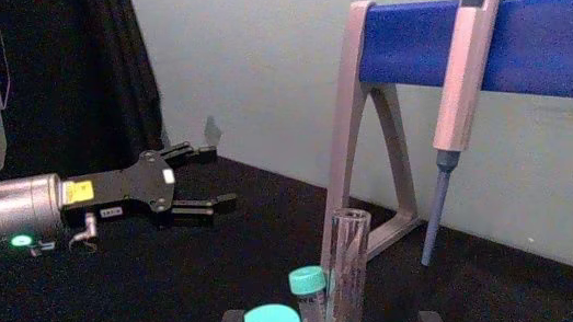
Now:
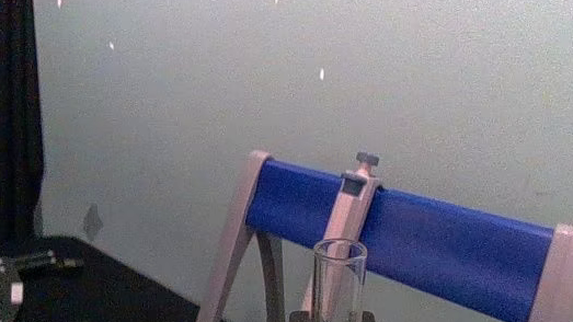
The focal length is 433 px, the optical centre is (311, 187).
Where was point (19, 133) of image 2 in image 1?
[132, 63]
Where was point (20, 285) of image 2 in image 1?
[169, 170]
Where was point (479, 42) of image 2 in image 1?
out of view
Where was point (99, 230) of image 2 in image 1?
[219, 138]
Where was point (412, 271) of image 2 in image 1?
[558, 79]
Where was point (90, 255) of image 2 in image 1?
[219, 158]
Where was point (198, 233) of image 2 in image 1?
[312, 118]
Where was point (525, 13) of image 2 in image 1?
out of view
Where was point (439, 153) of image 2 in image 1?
out of view
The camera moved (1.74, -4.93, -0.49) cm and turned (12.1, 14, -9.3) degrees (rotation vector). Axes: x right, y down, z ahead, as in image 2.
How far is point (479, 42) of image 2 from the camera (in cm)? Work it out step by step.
Same point in image 1: out of view, so can't triangulate
Estimated depth ~ 40.0 cm
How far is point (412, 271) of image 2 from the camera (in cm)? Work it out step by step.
Same point in image 1: (558, 79)
Lens distortion: small
Corrected for the turn = (558, 79) rotated by (-12.1, -14, 9.3) degrees = (435, 207)
Shift in y = 207 - 271 = -64 px
Pixels from centre = 207 - 187 = 20 px
Depth = (focal length * move down - pixels from centre * move ahead) / shift = (433 * (-4.93) - 20 * (-0.49)) / (-64) = (-2134.69 - (-9.8)) / (-64) = -2124.89 / (-64) = 33.2 cm
